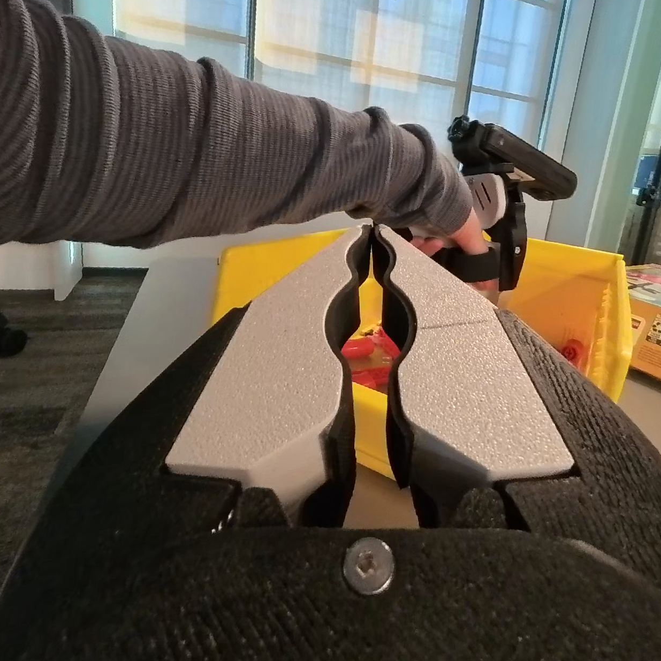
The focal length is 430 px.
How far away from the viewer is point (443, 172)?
0.930 feet

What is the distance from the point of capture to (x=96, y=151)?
0.20 metres

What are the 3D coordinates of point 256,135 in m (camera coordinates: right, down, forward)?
(-0.040, -0.111, 0.231)

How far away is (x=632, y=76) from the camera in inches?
108.14

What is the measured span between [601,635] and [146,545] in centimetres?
5.4

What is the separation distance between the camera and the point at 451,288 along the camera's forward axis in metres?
0.10

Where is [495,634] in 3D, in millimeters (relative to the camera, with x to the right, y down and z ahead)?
(18, 31, 49)

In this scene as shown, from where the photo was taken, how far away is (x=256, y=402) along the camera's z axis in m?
0.08

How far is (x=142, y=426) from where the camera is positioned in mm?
78

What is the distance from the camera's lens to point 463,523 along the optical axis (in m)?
0.06

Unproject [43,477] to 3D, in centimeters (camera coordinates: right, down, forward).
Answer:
(-69.1, 33.7, 121.2)

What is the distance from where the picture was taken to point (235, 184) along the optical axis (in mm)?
239

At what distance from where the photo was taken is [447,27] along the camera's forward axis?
2625mm
